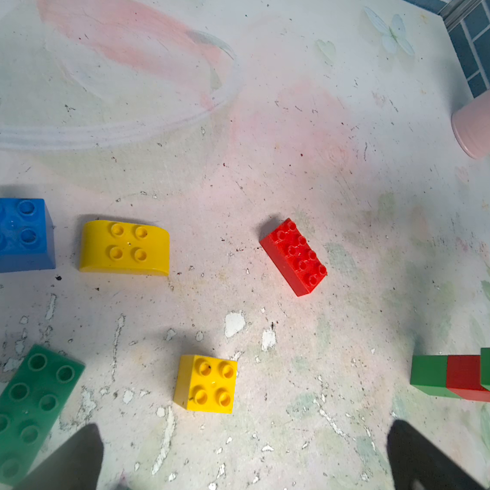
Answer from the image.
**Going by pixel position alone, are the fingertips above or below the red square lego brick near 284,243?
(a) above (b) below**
b

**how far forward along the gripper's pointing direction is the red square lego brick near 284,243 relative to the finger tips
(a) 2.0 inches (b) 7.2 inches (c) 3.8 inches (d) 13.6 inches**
b

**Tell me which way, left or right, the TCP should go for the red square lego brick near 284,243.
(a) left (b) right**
b

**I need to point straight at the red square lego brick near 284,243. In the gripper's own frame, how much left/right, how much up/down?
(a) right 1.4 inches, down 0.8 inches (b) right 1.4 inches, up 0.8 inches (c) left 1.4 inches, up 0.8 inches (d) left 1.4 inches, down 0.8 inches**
a

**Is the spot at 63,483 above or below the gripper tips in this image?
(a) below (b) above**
a

